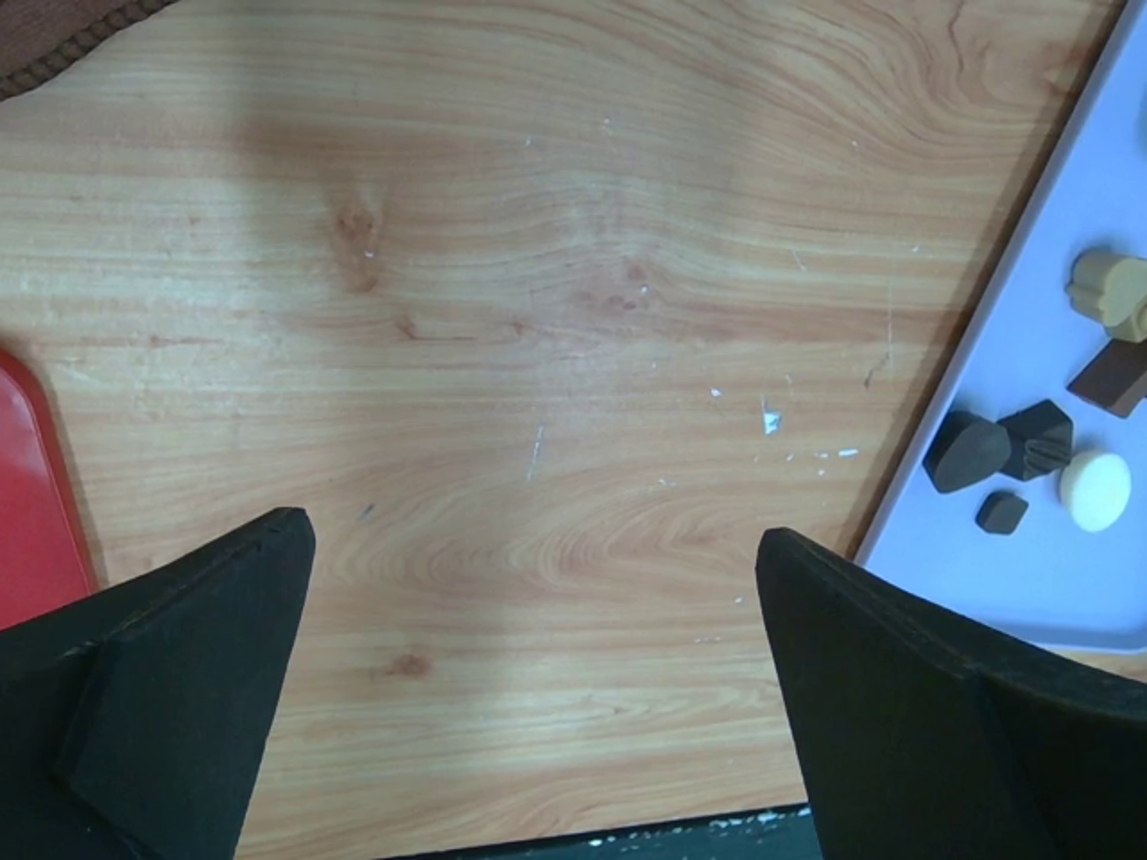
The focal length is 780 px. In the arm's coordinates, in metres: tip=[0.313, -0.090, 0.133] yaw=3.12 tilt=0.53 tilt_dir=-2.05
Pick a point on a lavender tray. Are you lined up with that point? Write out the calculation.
Lavender tray: pixel (1099, 592)
Going straight down, the gripper lands at: (446, 350)
Offset right in the picture ≈ 0.328 m
Offset up in the picture ≈ -0.146 m
Picture right, in the arm's axes = (cos(yaw), sin(yaw)) = (cos(3.12), sin(3.12)) = (-1.000, 0.022)
Picture up, in the arm's axes = (-sin(yaw), cos(yaw)) = (-0.022, -1.000)
Move = offset right × picture right + offset up × picture up = 0.328 × (-1.000, 0.022) + (-0.146) × (-0.022, -1.000) = (-0.325, 0.153) m
New position = tip + move = (0.313, -0.090) + (-0.325, 0.153) = (-0.012, 0.063) m
Distance to move = √((-0.325)² + 0.153²) = 0.359 m
Lined up (within 0.02 m)? 0.359 ≥ 0.02, so no
